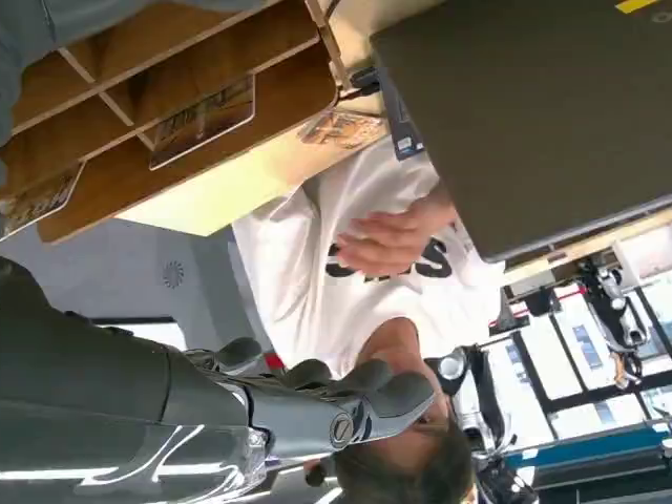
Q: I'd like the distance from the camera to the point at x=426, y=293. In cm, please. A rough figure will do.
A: 72
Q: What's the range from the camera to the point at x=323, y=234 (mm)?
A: 655
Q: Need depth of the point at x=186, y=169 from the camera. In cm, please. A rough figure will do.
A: 24
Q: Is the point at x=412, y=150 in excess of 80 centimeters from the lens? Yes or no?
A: no
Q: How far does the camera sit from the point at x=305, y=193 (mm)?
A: 657
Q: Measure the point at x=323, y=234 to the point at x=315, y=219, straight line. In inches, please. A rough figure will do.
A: 1
